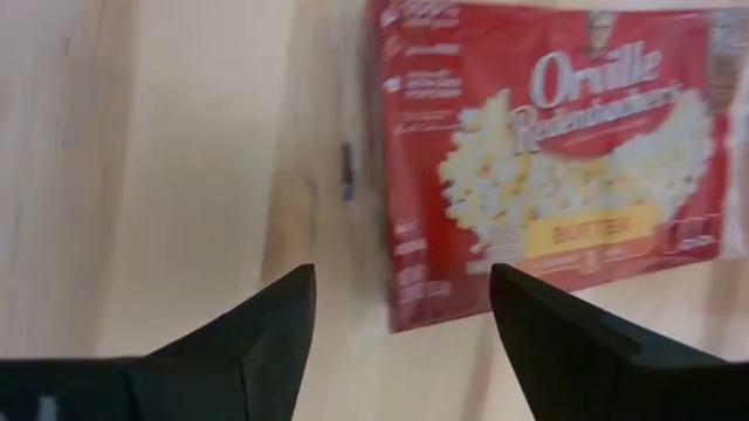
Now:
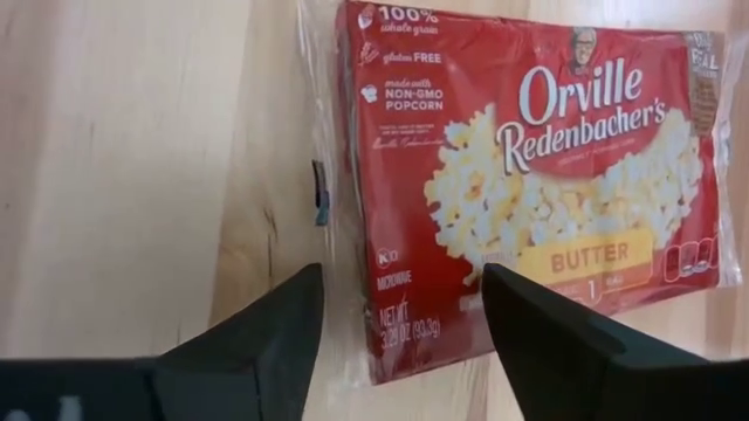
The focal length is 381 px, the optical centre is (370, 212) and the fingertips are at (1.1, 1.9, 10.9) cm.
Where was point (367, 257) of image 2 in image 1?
[389, 226]
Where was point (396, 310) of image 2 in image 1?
[411, 272]
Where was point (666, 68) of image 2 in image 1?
[684, 49]
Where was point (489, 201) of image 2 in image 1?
[498, 179]
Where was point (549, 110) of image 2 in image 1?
[561, 94]
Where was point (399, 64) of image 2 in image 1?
[420, 56]
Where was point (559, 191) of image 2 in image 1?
[566, 169]
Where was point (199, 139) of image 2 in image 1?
[250, 118]
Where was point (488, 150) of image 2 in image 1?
[500, 132]
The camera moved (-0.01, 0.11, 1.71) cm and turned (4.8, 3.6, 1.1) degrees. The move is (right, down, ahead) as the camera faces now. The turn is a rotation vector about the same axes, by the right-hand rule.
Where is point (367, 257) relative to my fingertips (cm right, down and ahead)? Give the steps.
Same point in image 1: (389, 226)
Lens distortion: small
With the camera's turn undone = (389, 226) rotated by (-4.8, -3.6, -1.1) degrees = (366, 258)
Shift in x = 366 - 367 = -1 px, too small to triangulate
Depth by eye ~ 9.5 cm
Right of the camera = (x - centre x) * depth / focal length = (367 - 370) * 9.5 / 381 = -0.1 cm
Down from the camera = (y - centre y) * depth / focal length = (257 - 212) * 9.5 / 381 = 1.1 cm
Offset = (right, down, depth) - fingertips = (-0.1, 1.1, 9.5) - (1.1, 1.9, 10.9) = (-1.2, -0.8, -1.4) cm
Between the fingers? maybe
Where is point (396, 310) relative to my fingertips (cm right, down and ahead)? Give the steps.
Same point in image 1: (411, 272)
Lens distortion: small
With the camera's turn undone = (411, 272) rotated by (-4.8, -3.6, -1.1) degrees = (389, 304)
Shift in x = 389 - 396 = -7 px, too small to triangulate
Depth by eye ~ 9.7 cm
Right of the camera = (x - centre x) * depth / focal length = (396 - 370) * 9.7 / 381 = 0.7 cm
Down from the camera = (y - centre y) * depth / focal length = (310 - 212) * 9.7 / 381 = 2.5 cm
Offset = (right, down, depth) - fingertips = (0.7, 2.5, 9.7) - (1.1, 1.9, 10.9) = (-0.4, 0.6, -1.2) cm
Between the fingers? yes
